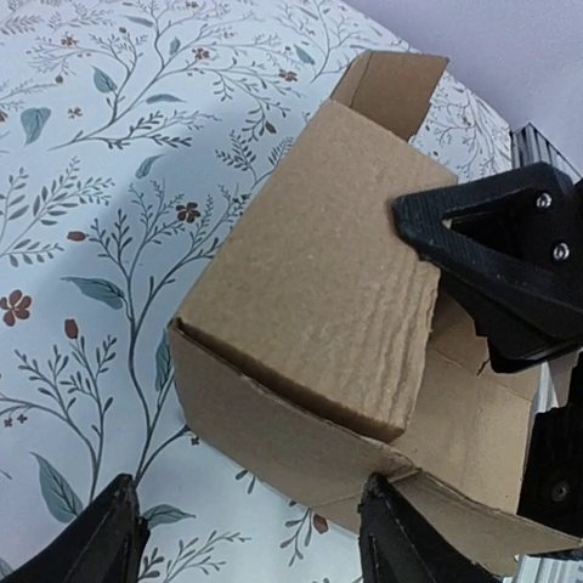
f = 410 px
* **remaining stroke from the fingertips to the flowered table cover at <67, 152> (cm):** 16.6
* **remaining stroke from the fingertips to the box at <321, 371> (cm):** 1.3
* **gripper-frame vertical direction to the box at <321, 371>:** up
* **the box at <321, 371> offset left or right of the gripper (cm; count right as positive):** 1.6
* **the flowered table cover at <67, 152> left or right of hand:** left
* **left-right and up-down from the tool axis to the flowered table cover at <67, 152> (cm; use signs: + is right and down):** (-10.6, -6.6)
